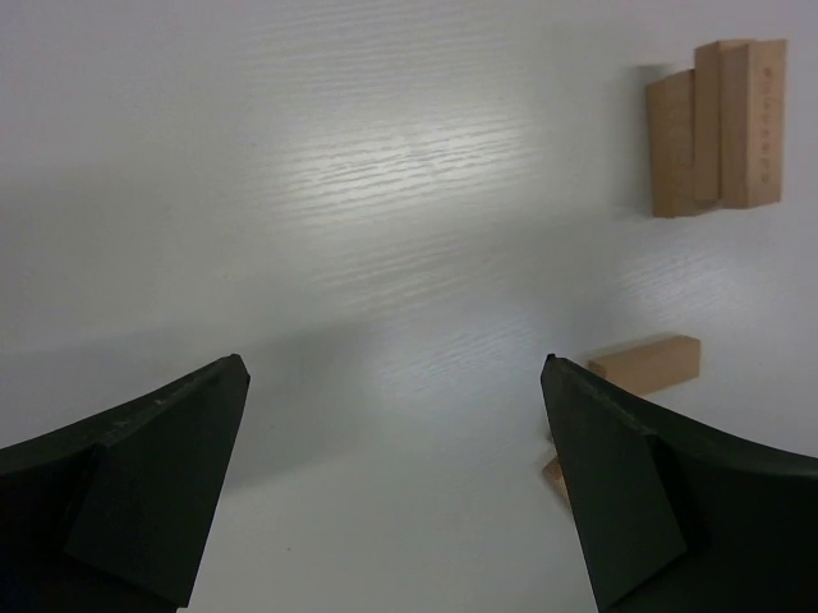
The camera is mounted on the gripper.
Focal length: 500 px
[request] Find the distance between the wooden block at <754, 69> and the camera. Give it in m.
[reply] 0.227 m
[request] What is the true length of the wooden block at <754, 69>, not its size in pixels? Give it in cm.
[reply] 7.3 cm
